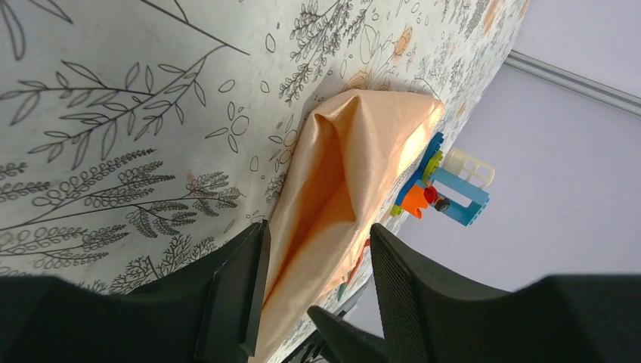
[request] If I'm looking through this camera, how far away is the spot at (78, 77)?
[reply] 0.066 m
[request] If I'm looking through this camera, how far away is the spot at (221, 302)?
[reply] 0.083 m
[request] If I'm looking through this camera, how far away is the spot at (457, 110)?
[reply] 0.574 m
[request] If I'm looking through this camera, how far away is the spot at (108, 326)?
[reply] 0.045 m
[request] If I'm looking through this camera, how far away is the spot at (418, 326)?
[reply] 0.075 m
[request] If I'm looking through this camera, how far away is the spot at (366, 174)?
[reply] 0.155 m
